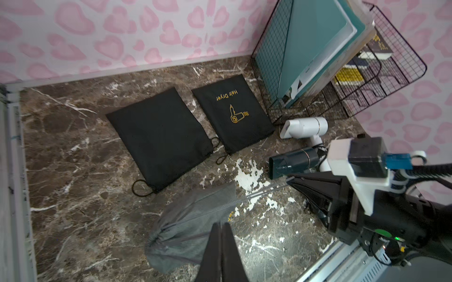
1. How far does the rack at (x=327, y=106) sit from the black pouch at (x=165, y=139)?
68.5 centimetres
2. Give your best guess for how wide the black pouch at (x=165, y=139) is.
19.8 centimetres
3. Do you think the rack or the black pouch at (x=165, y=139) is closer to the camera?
the black pouch
